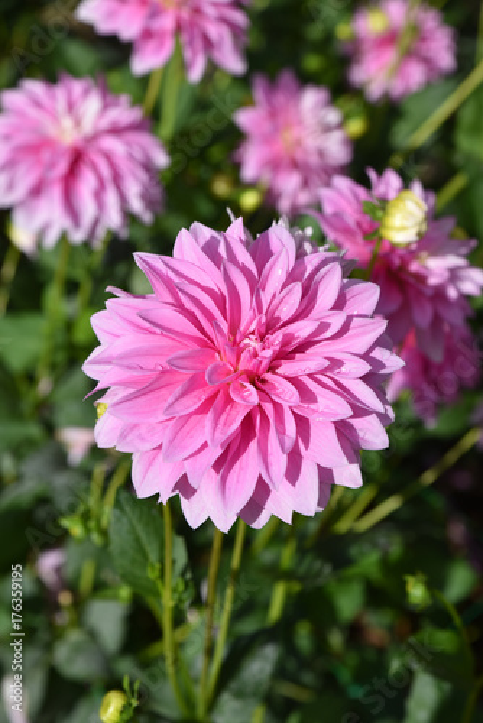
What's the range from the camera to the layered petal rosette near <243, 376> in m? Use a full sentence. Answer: The range from the camera to the layered petal rosette near <243, 376> is 0.440m.
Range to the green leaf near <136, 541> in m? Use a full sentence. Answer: The green leaf near <136, 541> lies at roughly 0.484m from the camera.
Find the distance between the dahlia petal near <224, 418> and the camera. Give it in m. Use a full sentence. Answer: Judging by eye, the dahlia petal near <224, 418> is 0.423m from the camera.
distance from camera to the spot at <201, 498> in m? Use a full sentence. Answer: The scene depth at the spot at <201, 498> is 0.427m.
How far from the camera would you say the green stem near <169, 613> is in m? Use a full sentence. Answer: The distance between the camera and the green stem near <169, 613> comes out to 0.471m.
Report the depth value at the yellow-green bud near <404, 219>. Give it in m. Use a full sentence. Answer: The yellow-green bud near <404, 219> sits 0.474m from the camera.
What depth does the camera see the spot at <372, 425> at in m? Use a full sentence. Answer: The camera is separated from the spot at <372, 425> by 0.426m.
